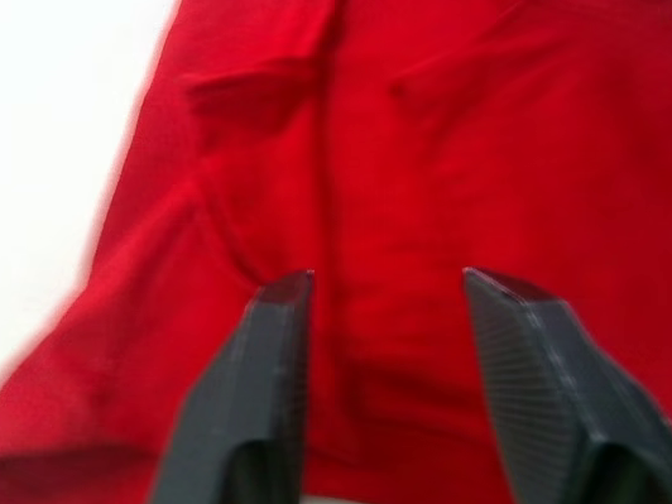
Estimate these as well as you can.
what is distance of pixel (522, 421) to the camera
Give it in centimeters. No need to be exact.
7 centimeters.

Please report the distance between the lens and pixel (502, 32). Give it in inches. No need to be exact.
7 inches.

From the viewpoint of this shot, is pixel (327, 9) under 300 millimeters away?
Yes.

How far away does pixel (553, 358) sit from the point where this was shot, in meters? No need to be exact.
0.07 meters.

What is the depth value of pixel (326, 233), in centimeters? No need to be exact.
14 centimeters.

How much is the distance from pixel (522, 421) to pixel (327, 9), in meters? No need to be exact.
0.17 meters.

